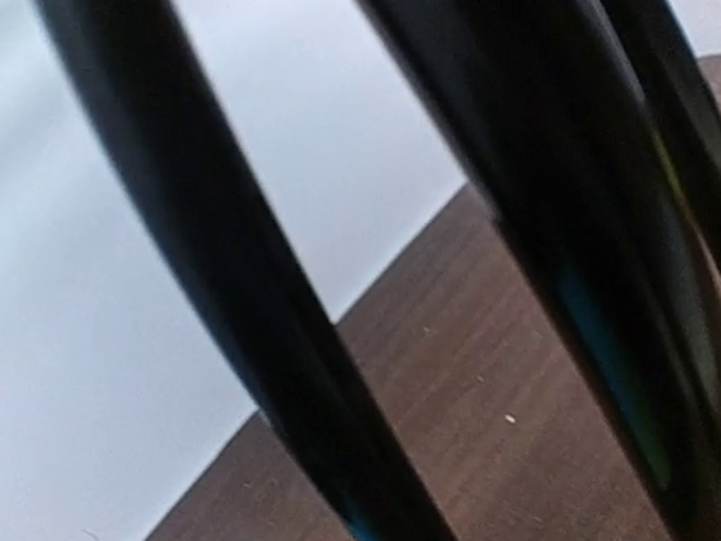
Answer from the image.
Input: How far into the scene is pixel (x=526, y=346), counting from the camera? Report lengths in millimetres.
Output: ~399 mm
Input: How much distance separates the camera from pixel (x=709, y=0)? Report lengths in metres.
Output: ~0.554 m
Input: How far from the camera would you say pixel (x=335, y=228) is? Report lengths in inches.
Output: ~25.1 in
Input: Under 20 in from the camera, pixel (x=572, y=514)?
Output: Yes
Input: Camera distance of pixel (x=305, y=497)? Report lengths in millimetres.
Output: ~419 mm
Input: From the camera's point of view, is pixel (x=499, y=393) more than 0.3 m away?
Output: Yes
